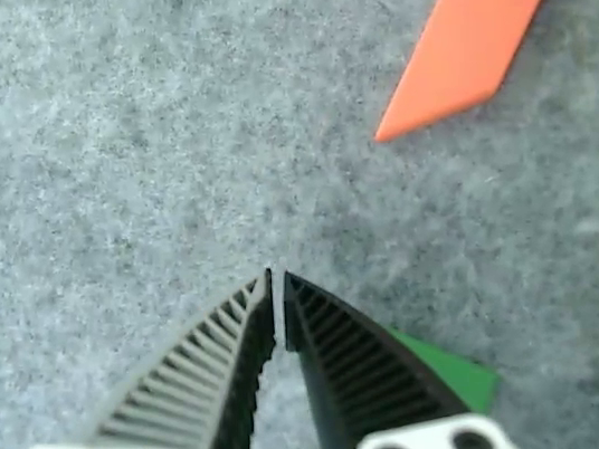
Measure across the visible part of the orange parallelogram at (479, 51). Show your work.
True size ≈ 2.5 cm
Endpoints: (425, 26), (509, 66)
Size in the image = √((509 - 425)² + (66 - 26)²) = 93 px
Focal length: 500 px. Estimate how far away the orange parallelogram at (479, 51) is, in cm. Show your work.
Distance = focal length · true size / size in the image = 500 · 2.5 / 93 = 13.4 cm
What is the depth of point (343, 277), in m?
0.14
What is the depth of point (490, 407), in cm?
13.6
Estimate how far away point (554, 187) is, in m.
0.14
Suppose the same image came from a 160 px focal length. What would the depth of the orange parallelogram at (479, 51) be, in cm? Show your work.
Distance = focal length · true size / size in the image = 160 · 2.5 / 93 = 4.3 cm
